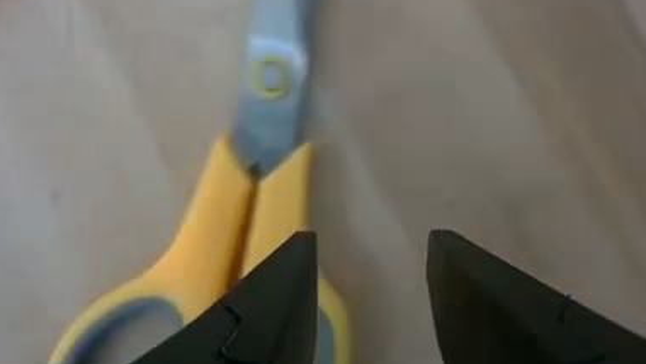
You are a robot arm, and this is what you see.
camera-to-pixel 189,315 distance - 5in.
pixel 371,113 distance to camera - 6in.
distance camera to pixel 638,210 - 6in.
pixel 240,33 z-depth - 6in.
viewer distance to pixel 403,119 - 6in.
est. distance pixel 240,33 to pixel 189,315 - 3in.
